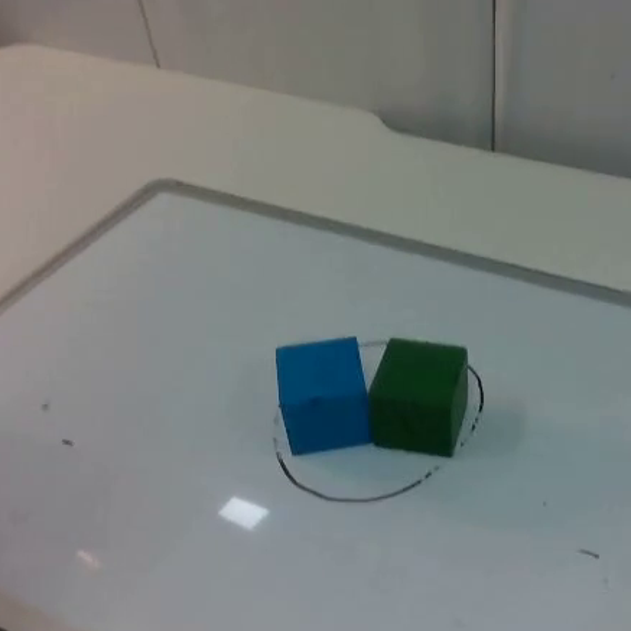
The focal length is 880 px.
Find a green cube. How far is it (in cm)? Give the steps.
Position in the image: (419, 381)
Opposite edges: (410, 451), (425, 342)
Apparent size = sqrt((425 - 410)^2 + (451 - 342)^2) = 110 px
Physical size ≈ 6.5 cm
Depth = focal length * physical size / apparent size = 880 * 6.5 / 110 = 52.0 cm
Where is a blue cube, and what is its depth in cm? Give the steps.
Position in the image: (319, 374)
Opposite edges: (315, 343), (330, 449)
Apparent size = sqrt((330 - 315)^2 + (449 - 343)^2) = 107 px
Physical size ≈ 6.4 cm
Depth = focal length * physical size / apparent size = 880 * 6.4 / 107 = 52.6 cm
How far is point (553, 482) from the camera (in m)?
0.508
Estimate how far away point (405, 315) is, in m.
0.626
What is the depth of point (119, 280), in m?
0.666
